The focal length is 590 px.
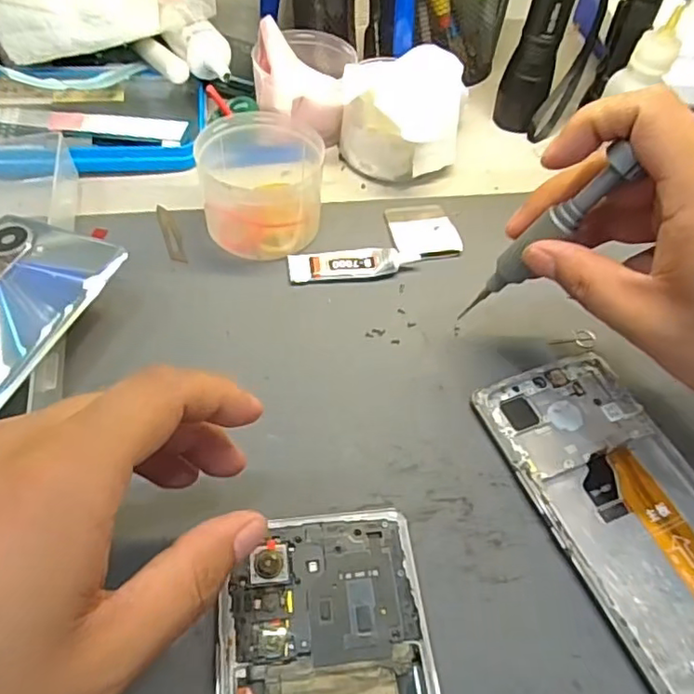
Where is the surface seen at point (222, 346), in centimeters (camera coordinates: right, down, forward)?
(-6.0, 0.0, 28.5)

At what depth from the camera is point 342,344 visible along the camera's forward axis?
0.946ft

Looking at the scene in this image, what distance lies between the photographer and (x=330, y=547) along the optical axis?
0.22 meters

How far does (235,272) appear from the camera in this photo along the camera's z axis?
0.31 metres

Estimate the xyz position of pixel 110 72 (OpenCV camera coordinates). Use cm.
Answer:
(-15.3, -17.7, 38.3)

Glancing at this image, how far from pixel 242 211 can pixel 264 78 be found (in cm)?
10.9

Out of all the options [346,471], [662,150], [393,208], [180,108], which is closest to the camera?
[662,150]

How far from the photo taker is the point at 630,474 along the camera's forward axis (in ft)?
0.84

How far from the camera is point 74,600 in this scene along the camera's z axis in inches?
4.97

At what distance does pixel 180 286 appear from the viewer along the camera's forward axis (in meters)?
0.30

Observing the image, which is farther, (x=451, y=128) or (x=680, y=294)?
(x=451, y=128)

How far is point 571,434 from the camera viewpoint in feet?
0.87

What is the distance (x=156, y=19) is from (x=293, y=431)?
1.008 feet

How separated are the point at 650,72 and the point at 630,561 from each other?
268 millimetres

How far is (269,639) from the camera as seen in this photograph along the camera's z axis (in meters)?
0.20

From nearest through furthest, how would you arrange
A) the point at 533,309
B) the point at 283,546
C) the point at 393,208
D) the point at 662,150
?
the point at 662,150
the point at 283,546
the point at 533,309
the point at 393,208

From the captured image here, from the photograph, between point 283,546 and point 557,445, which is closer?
point 283,546

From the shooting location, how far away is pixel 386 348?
28.9 cm

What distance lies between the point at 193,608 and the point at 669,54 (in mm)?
360

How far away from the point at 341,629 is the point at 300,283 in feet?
0.55

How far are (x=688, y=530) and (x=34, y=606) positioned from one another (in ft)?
0.78

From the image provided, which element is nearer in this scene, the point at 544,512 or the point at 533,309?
the point at 544,512

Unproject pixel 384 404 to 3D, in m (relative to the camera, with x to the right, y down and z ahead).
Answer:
(0.017, 0.026, 0.271)
